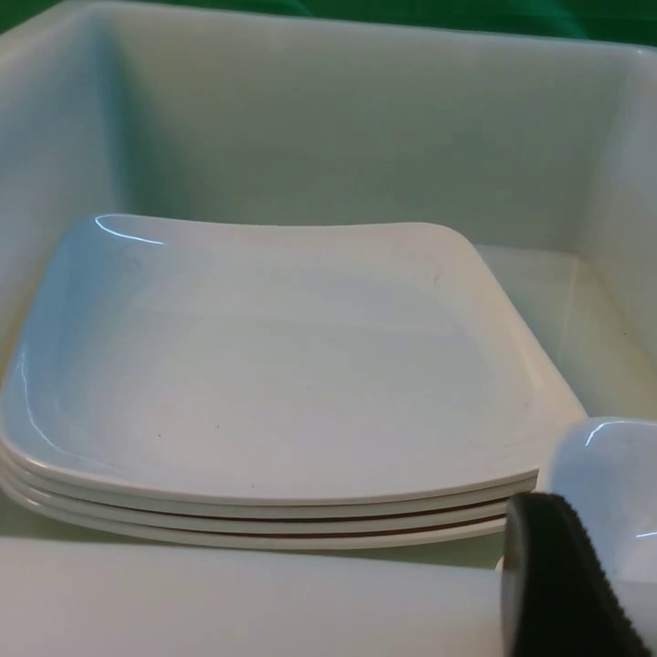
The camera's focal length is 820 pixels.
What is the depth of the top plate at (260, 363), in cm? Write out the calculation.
Actual size ≈ 23.3 cm
Opposite edges: (13, 355), (555, 370)
Size in the image = sqrt((555 - 13)^2 + (370 - 355)^2) = 542 px
Depth = focal length * actual size / size in the image = 820 * 23.3 / 542 = 35.3 cm
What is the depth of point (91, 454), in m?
0.305
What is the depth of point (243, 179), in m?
0.560
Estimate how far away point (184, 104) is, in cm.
53.5
